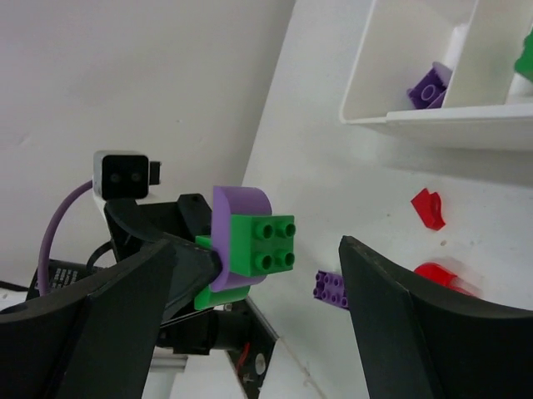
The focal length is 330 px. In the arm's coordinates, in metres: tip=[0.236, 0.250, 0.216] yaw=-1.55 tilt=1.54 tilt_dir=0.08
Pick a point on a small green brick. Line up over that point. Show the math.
Small green brick: pixel (261, 240)
Where the gripper would land: (506, 307)
Offset right in the image ≈ -0.020 m
Offset up in the image ≈ 0.014 m
Image right, in the arm's axes = (cos(yaw), sin(yaw)) = (cos(-1.55), sin(-1.55)) = (0.021, -1.000)
Image up, in the arm's axes = (-sin(yaw), cos(yaw)) = (1.000, 0.021)
Move = offset right * image right + offset up * image up = -0.020 * (0.021, -1.000) + 0.014 * (1.000, 0.021) = (0.014, 0.020) m
Goal = tip + move = (0.236, 0.250) + (0.014, 0.020) = (0.250, 0.270) m
Distance to move = sqrt(0.014^2 + 0.020^2) = 0.024 m
Already lined up (within 0.02 m)? 0.024 >= 0.02, so no
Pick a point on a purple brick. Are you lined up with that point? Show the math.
Purple brick: pixel (330, 291)
Where the gripper would land: (506, 307)
Offset right in the image ≈ -0.138 m
Offset up in the image ≈ 0.051 m
Image right, in the arm's axes = (cos(yaw), sin(yaw)) = (cos(-1.55), sin(-1.55)) = (0.021, -1.000)
Image up, in the arm's axes = (-sin(yaw), cos(yaw)) = (1.000, 0.021)
Move = offset right * image right + offset up * image up = -0.138 * (0.021, -1.000) + 0.051 * (1.000, 0.021) = (0.048, 0.139) m
Goal = tip + move = (0.236, 0.250) + (0.048, 0.139) = (0.284, 0.389) m
Distance to move = sqrt(0.048^2 + 0.139^2) = 0.147 m
Lined up (within 0.02 m)? 0.147 >= 0.02, so no
